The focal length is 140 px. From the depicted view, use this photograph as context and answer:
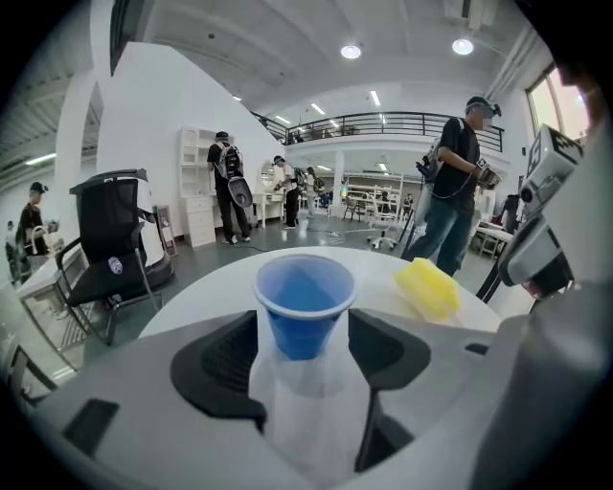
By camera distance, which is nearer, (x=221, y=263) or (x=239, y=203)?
(x=221, y=263)

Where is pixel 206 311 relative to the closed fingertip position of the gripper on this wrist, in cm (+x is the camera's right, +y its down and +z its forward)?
(-12.5, 2.8, 3.3)

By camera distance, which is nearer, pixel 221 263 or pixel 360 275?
pixel 360 275

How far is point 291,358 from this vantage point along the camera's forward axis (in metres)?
0.107

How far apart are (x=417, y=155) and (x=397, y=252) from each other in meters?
3.484

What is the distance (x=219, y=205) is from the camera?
187.6 centimetres

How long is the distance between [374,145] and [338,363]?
5135 mm

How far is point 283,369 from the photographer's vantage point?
9.7cm

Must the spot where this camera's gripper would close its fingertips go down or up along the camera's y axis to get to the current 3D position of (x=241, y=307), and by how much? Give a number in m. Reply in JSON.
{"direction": "down", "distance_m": 0.026}

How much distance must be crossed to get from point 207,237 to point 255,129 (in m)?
2.582

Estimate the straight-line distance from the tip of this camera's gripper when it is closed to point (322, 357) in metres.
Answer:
0.052

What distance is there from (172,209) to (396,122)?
6132 millimetres

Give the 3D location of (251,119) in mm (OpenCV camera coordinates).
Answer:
(-1172, -2721, 2480)

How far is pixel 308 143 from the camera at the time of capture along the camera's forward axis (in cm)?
466.1

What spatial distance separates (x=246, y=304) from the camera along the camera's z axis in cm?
16.5

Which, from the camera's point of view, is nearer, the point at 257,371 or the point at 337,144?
the point at 257,371

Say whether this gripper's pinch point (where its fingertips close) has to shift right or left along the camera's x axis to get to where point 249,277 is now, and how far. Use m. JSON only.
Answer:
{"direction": "left", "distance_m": 0.096}

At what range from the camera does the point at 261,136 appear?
2843mm

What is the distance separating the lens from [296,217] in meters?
3.198

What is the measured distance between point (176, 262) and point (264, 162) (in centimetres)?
285.3

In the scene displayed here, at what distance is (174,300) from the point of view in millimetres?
142

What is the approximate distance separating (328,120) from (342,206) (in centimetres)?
321.2

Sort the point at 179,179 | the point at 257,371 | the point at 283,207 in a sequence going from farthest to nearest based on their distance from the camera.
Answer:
1. the point at 283,207
2. the point at 179,179
3. the point at 257,371

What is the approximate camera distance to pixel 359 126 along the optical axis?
155.67 inches

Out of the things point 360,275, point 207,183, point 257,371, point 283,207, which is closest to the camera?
point 257,371

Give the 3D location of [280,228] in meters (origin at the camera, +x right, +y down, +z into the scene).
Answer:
(-0.550, -0.325, 3.160)

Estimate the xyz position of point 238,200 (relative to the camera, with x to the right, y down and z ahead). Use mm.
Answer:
(-924, -596, 1879)
